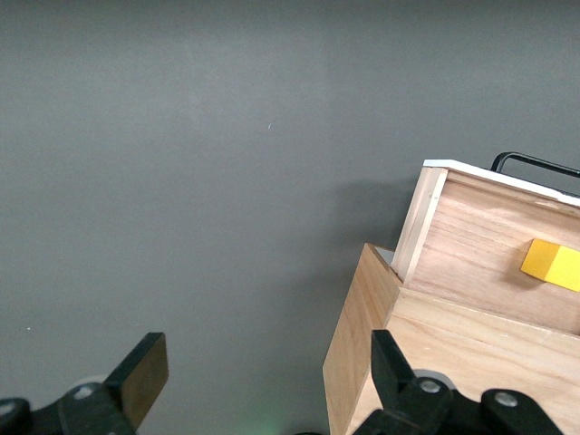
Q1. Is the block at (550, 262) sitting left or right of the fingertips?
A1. right

